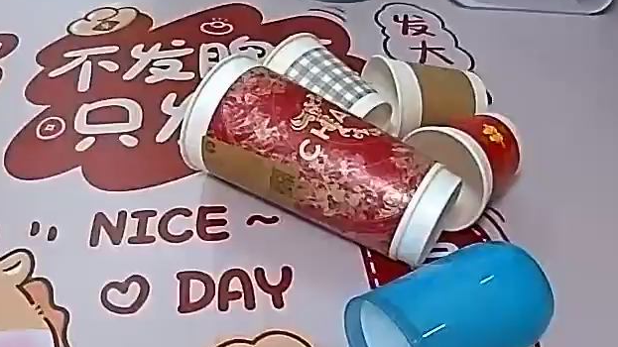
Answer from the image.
Q: To fix the centring error on the blue cup near 459,316, should the camera be rotated left or right?
Options: left | right
A: right
Q: To push the tall red patterned cup near 261,133 toward the blue cup near 459,316, which side of the tall red patterned cup near 261,133 does my hand go on, left or right, from the camera's view?
Options: left | right
A: left
Q: If you cropped rows off the top of the photo one at a time, which of the tall red patterned cup near 261,133 or the blue cup near 459,316 would disappear first?
Options: the tall red patterned cup | the blue cup
A: the tall red patterned cup
